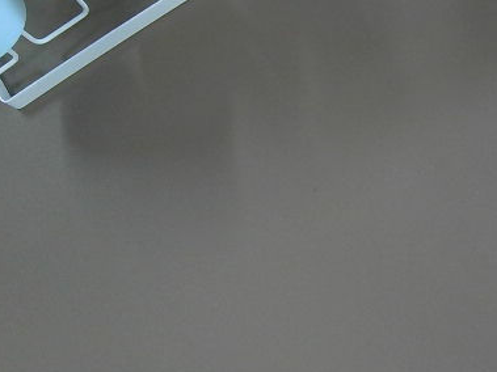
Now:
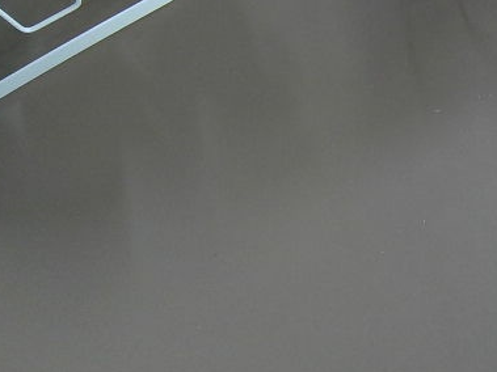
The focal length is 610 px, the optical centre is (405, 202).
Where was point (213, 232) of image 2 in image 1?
[312, 169]
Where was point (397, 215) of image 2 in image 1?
[493, 155]
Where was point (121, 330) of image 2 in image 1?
[228, 260]
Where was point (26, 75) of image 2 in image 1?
[143, 20]
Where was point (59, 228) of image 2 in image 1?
[173, 163]
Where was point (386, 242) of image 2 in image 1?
[481, 183]
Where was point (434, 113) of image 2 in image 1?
out of view
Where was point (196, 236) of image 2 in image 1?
[296, 173]
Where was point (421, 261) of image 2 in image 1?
out of view
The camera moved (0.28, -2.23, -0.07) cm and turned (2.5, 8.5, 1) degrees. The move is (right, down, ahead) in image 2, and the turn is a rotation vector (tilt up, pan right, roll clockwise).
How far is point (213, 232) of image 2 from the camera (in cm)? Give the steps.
Match in image 1: (312, 169)
Lens distortion: small
Corrected for the turn = (312, 169) rotated by (-2.5, -8.5, -1) degrees = (216, 198)
Parallax in y = 198 - 232 = -34 px
Pixels from centre = 198 - 202 = -4 px
Depth = (focal length * move down - pixels from centre * move ahead) / parallax = (610 * (-2.23) - (-4) * (-0.07)) / (-34) = (-1360.3 - 0.28) / (-34) = -1360.58 / (-34) = 40.0 cm
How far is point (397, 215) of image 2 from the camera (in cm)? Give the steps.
Match in image 1: (493, 155)
Lens distortion: small
Corrected for the turn = (493, 155) rotated by (-2.5, -8.5, -1) degrees = (401, 181)
Parallax in y = 181 - 215 = -34 px
Pixels from centre = 181 - 202 = -21 px
Depth = (focal length * move down - pixels from centre * move ahead) / parallax = (610 * (-2.23) - (-21) * (-0.07)) / (-34) = (-1360.3 - 1.47) / (-34) = -1361.77 / (-34) = 40.1 cm
